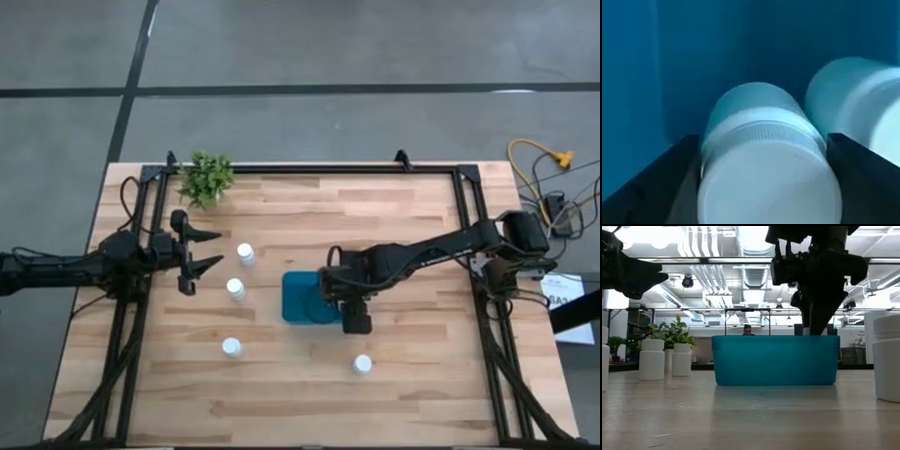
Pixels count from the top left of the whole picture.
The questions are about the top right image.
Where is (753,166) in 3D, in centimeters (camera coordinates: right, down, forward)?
(0.0, 1.2, 8.7)

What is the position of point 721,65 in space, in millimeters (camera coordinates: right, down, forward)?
(-13, -21, 168)

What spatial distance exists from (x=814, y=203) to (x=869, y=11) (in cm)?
10.8

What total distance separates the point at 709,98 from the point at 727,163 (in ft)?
0.29

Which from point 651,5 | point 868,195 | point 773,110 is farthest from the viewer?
point 651,5

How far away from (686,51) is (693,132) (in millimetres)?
37

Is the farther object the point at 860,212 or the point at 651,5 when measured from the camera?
the point at 651,5

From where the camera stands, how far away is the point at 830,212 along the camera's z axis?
9.1cm

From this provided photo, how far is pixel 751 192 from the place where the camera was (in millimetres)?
89

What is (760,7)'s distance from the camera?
0.16m

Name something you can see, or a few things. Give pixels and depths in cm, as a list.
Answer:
- white pill bottle [766, 189]: 8.9 cm

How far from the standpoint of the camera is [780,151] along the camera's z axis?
0.09m

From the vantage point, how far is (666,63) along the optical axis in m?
0.17

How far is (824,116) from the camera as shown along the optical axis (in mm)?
143

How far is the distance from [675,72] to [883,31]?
0.09 metres

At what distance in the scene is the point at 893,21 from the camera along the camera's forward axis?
16.9 cm

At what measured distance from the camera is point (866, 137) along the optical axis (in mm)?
114

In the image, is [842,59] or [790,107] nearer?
[790,107]
